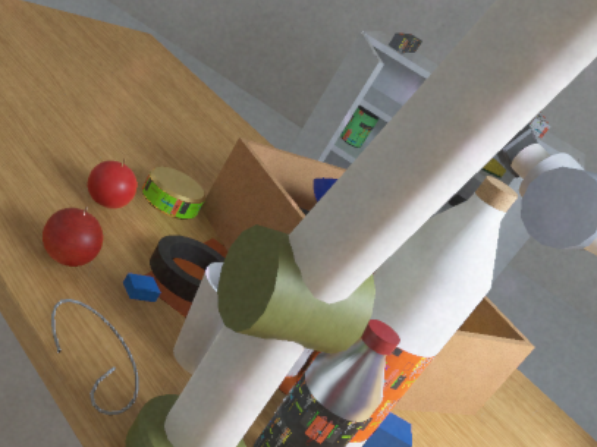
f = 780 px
Distance of the cube at (389, 441) from the lens?
=> Roughly 802 mm
As seen in the photo, which lies farther from the camera: the block at (141, 287) or pixel (481, 367)?
=> Pixel (481, 367)
Checking: how far is the cube at (389, 441) from the bottle at (321, 415)?
=> Roughly 182 mm
